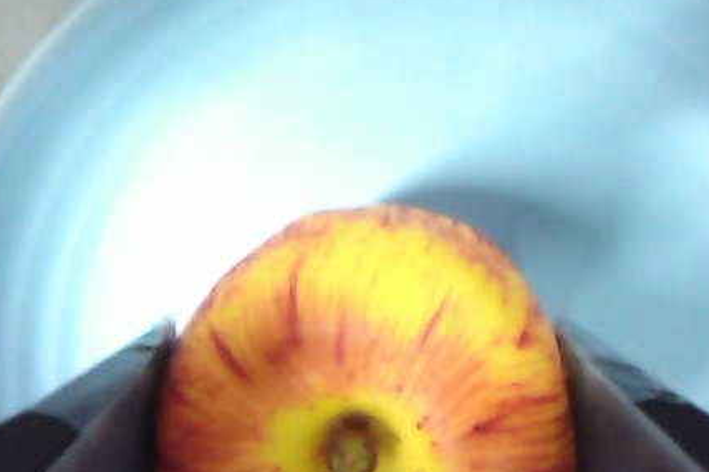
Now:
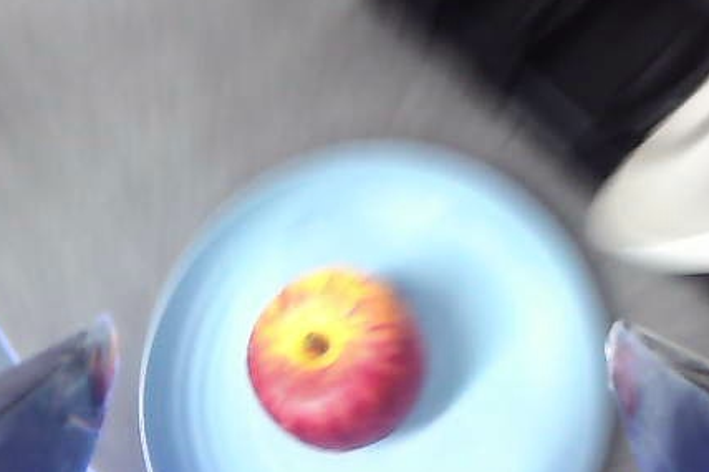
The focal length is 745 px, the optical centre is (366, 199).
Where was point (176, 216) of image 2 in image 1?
[5, 35]
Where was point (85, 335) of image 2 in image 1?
moved
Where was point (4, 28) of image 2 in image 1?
out of view
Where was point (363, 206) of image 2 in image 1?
[390, 31]
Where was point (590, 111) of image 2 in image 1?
out of view
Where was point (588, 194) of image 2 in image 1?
out of view
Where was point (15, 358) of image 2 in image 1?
out of view
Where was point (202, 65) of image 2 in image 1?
out of view
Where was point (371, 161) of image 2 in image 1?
out of view
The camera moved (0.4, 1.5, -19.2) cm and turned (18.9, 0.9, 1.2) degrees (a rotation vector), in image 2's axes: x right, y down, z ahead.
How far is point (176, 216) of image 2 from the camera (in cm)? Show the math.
In image 1: (5, 35)
Lens distortion: small
Without the rotation = (5, 35) rotated by (-18.9, -0.9, -1.2) degrees = (-5, 291)
Parallax in x = -5 - 176 = -181 px
Pixels from centre = -5 - 366 = -371 px
Depth = (focal length * move right - pixels from centre * move ahead) / parallax = (745 * 0.4 - (-371) * (-19.2)) / (-181) = (298 - 7123.2) / (-181) = -6825.2 / (-181) = 37.7 cm
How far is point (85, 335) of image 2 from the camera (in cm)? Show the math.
In image 1: it moved, so can't triangulate
Estimated depth: about 9.8 cm
